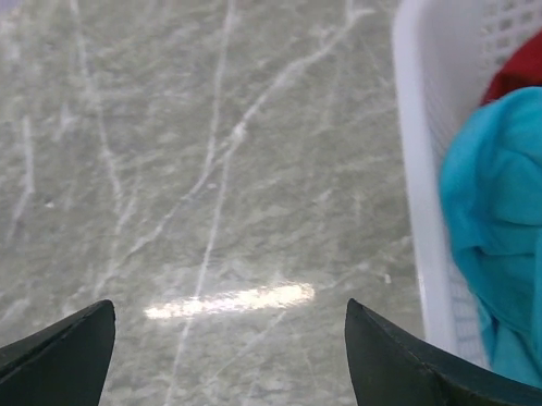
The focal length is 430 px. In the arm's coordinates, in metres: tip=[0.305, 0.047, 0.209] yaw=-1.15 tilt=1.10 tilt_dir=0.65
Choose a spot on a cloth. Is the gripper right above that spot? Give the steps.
Cloth: at (510, 184)
Where the gripper would land: (344, 324)
Gap right in the picture ≈ 0.108 m
Gap up in the picture ≈ 0.072 m
Picture right, in the arm's axes = (cos(yaw), sin(yaw)) = (cos(-1.15), sin(-1.15)) = (0.408, -0.913)
Picture up, in the arm's axes = (-sin(yaw), cos(yaw)) = (0.913, 0.408)
Move = gap right × picture right + gap up × picture up = 0.108 × (0.408, -0.913) + 0.072 × (0.913, 0.408) = (0.110, -0.069) m
New position = tip + move = (0.305, 0.047) + (0.110, -0.069) = (0.415, -0.022) m
Distance to move = √(0.110² + (-0.069)²) = 0.130 m
Lined up (within 0.02 m)? 0.130 ≥ 0.02, so no
